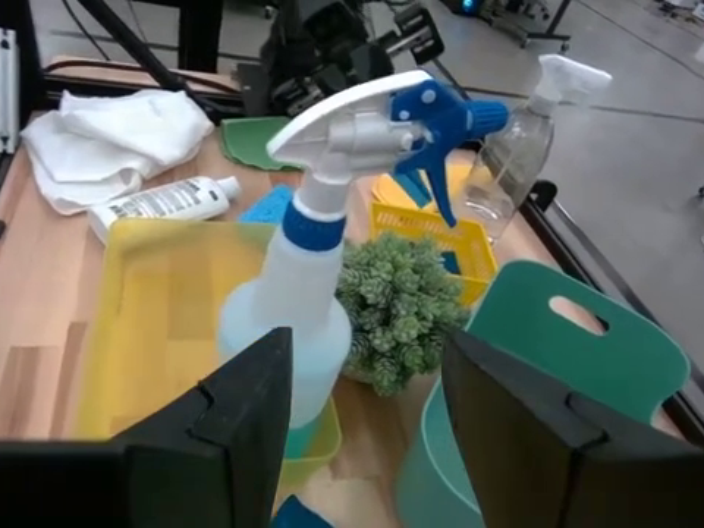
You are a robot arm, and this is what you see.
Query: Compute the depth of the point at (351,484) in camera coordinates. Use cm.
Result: 39.9 cm
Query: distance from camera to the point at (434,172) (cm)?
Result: 24.3 cm
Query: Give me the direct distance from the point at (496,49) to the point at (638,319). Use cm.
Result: 462.7 cm
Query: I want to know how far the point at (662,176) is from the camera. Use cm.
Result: 336.6 cm
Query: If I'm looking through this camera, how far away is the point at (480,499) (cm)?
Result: 8.7 cm
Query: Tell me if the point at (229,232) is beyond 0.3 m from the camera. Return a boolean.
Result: True
